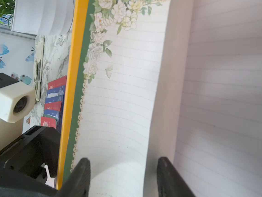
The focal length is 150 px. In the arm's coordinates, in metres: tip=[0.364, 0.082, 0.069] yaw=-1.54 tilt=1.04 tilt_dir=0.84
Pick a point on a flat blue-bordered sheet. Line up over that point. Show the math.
Flat blue-bordered sheet: at (255, 86)
Spot straight below the gripper: (171, 152)
Error right in the image ≈ 0.059 m
Error up in the image ≈ 0.046 m
Image right, in the arm's axes = (cos(yaw), sin(yaw)) = (cos(-1.54), sin(-1.54)) = (0.031, -1.000)
Image up, in the arm's axes = (-sin(yaw), cos(yaw)) = (1.000, 0.031)
Move = error right × image right + error up × image up = 0.059 × (0.031, -1.000) + 0.046 × (1.000, 0.031) = (0.048, -0.058) m
New position = tip + move = (0.364, 0.082) + (0.048, -0.058) = (0.412, 0.024) m
Length of the move = √(0.048² + (-0.058)²) = 0.075 m
Already lined up (within 0.02 m)? 0.075 ≥ 0.02, so no
